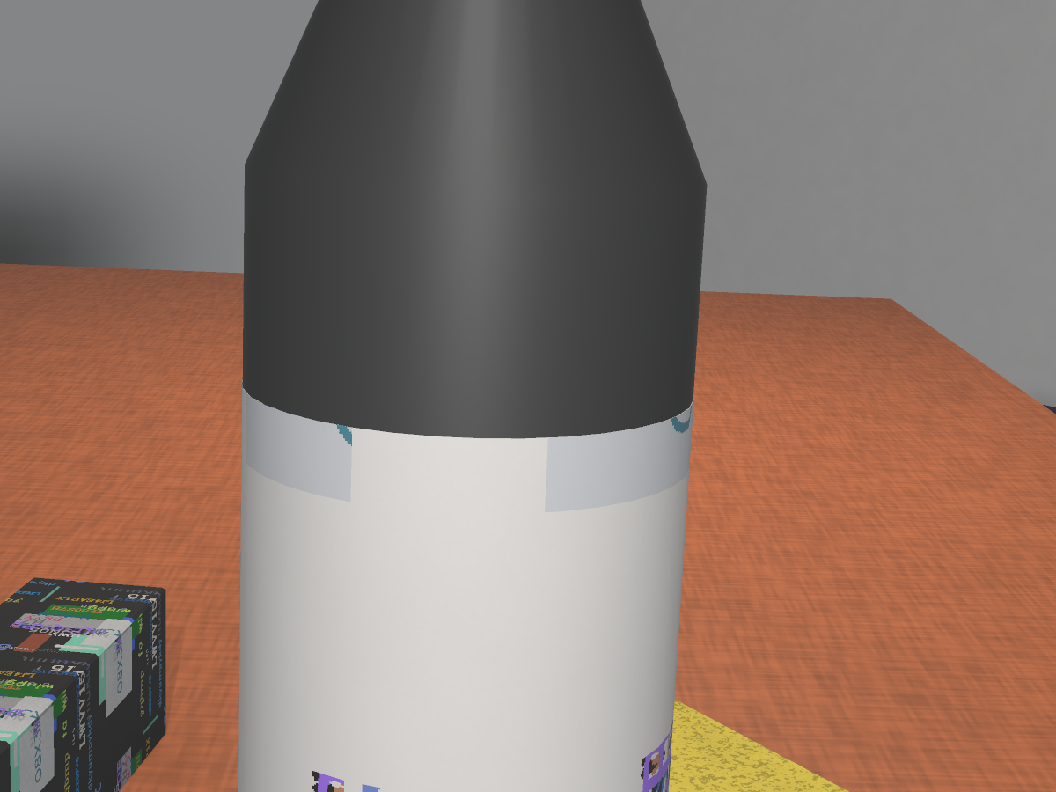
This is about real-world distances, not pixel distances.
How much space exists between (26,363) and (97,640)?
60.7cm

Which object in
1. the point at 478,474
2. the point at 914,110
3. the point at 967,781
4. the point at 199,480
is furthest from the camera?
the point at 914,110

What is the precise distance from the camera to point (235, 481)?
31.45 inches

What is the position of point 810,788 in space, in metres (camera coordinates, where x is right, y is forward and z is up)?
(0.067, 0.418, -0.093)

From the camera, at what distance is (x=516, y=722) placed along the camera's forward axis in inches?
10.69

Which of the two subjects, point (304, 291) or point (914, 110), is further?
point (914, 110)

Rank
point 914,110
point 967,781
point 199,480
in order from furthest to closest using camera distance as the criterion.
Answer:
point 914,110
point 199,480
point 967,781

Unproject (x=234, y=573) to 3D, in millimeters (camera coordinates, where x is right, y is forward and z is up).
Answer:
(-112, 670, -68)

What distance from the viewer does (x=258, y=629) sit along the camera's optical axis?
286 mm

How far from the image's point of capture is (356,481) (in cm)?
26.5

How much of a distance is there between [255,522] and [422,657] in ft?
0.123

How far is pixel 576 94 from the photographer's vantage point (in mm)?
260

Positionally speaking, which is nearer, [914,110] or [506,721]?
[506,721]

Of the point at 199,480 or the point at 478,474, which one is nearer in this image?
the point at 478,474

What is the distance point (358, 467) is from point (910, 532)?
538 millimetres

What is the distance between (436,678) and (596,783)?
34 millimetres

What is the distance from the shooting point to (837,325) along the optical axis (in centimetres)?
130.1

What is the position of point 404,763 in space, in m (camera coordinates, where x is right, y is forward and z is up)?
(-0.019, 0.272, -0.057)

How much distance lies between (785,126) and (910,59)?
40.9 cm

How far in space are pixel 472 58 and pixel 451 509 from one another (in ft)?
0.219

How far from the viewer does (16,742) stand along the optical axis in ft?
1.319

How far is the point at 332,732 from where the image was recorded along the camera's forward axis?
276 mm

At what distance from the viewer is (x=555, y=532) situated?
267mm
